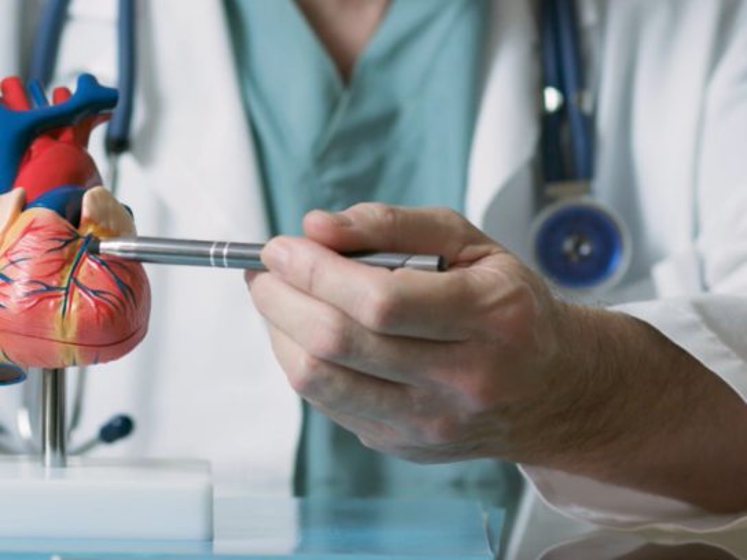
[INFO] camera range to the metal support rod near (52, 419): 51.2 cm
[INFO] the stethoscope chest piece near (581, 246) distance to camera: 72.0 cm
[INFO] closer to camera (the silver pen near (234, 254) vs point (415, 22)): the silver pen near (234, 254)
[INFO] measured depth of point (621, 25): 76.3 cm
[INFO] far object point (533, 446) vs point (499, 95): point (499, 95)
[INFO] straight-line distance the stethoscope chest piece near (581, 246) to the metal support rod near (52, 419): 31.4 cm
